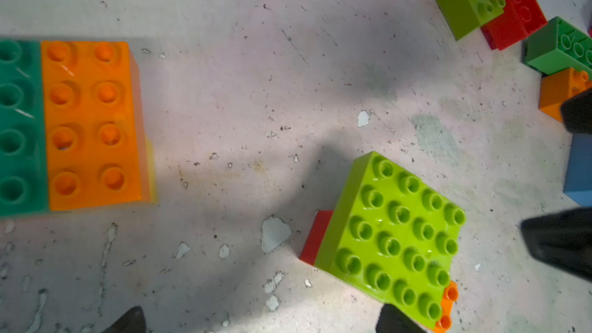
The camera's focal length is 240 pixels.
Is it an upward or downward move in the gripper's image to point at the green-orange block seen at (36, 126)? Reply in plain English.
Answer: In my own camera frame, to point at the green-orange block seen at (36, 126) I have to go up.
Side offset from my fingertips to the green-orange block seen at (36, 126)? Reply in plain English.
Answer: To be in line with the green-orange block seen at (36, 126), the fingertips should slide 0.085m left.
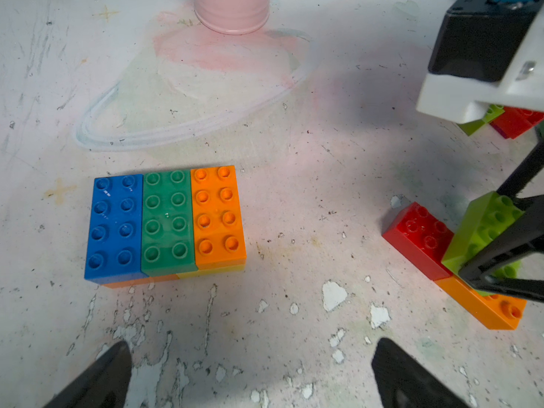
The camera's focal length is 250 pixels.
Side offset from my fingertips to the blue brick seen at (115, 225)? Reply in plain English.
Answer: To be in line with the blue brick seen at (115, 225), the fingertips should slide 0.087m left.
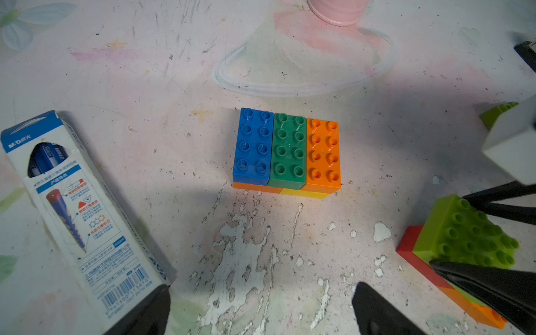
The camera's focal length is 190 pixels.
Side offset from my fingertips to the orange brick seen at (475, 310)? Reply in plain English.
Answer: To be in line with the orange brick seen at (475, 310), the fingertips should slide 0.201m right.
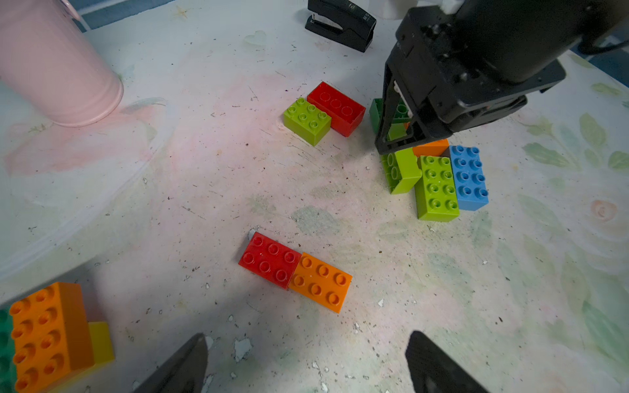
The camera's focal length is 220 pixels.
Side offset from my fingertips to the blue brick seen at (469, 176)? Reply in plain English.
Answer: To be in line with the blue brick seen at (469, 176), the fingertips should slide 0.166m right.
